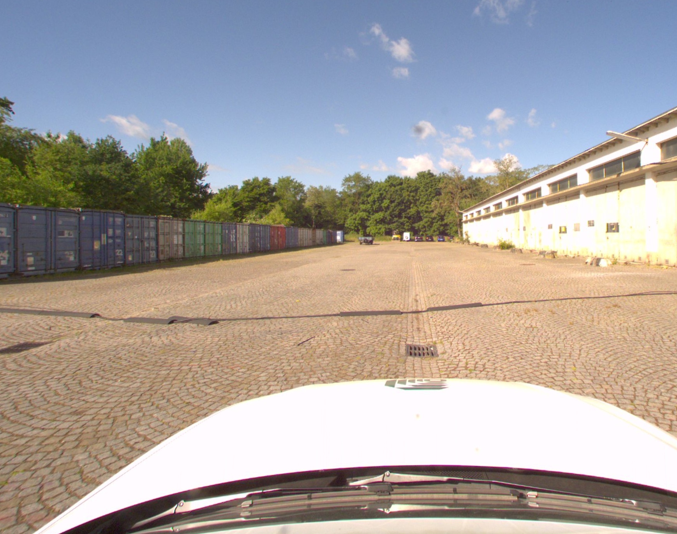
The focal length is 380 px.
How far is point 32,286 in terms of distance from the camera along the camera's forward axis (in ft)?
44.1

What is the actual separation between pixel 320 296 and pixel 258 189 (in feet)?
250

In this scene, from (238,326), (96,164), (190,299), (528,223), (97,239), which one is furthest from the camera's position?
(96,164)

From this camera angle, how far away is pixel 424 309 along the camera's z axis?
25.5 ft

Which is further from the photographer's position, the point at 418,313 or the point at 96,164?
the point at 96,164

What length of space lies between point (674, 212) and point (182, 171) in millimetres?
56344

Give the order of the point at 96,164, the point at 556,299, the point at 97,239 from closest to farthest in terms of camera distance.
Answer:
the point at 556,299 < the point at 97,239 < the point at 96,164

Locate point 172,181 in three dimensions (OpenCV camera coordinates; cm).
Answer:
(-2166, -1165, 5578)

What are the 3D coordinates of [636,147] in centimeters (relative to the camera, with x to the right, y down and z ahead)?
(1252, -491, 1349)

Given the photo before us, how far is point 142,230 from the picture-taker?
71.5ft

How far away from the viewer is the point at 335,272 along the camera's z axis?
53.5 ft

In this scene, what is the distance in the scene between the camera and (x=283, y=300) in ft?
30.8

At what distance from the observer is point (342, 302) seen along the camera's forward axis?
28.7 ft

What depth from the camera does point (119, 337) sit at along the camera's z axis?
662 cm

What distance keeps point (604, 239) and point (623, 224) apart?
1908 mm

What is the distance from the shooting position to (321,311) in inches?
307

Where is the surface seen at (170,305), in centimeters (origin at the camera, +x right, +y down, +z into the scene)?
(-370, 82, 969)

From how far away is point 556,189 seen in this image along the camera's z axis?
22687 mm

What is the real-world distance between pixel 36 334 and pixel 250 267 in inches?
492

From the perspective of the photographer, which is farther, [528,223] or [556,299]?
[528,223]

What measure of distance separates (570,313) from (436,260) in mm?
15991

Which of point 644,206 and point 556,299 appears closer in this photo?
point 556,299

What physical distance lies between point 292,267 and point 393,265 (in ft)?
17.1
